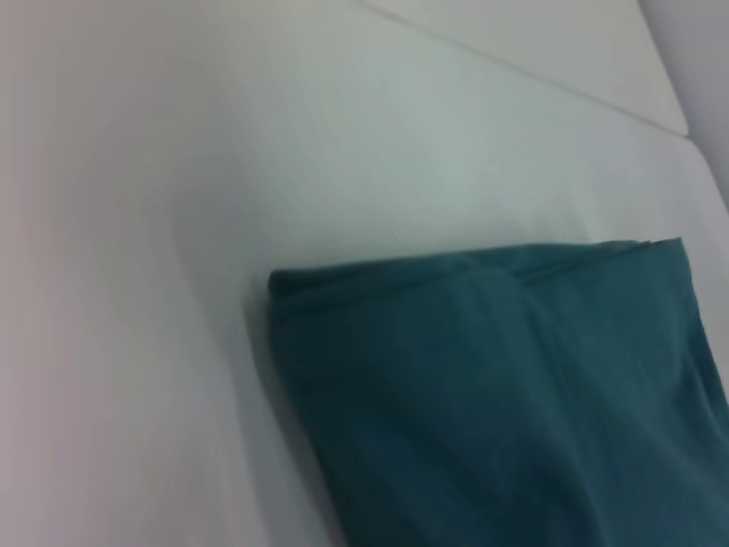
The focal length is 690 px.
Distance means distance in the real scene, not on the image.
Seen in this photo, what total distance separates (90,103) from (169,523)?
133 mm

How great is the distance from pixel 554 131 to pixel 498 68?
0.060 m

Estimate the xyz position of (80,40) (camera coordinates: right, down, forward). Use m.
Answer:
(-0.092, -0.079, 0.233)

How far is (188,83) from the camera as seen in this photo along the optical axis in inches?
10.17

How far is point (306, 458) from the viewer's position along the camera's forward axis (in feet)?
0.757

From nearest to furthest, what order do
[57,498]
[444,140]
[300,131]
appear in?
[57,498] < [300,131] < [444,140]

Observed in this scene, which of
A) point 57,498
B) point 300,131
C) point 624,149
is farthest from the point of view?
point 624,149

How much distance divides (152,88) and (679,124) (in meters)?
0.590

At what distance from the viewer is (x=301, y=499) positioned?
22.3 cm

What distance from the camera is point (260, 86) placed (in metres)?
0.285

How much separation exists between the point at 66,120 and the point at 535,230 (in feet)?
0.873

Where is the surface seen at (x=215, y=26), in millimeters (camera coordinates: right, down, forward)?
(-57, -101, 281)

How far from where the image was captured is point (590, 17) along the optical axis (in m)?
0.621

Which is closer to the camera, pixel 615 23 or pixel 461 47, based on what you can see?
pixel 461 47

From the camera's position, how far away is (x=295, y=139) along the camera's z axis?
288 mm

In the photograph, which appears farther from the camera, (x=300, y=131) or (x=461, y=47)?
(x=461, y=47)

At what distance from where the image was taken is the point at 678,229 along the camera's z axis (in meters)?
0.565

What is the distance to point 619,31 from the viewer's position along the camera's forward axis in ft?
2.172

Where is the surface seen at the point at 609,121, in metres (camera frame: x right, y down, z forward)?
(0.199, -0.123, 0.551)

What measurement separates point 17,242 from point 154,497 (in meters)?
0.079

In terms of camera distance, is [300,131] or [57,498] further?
[300,131]

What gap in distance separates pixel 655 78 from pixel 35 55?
62.2 centimetres

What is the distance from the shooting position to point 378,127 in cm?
33.2
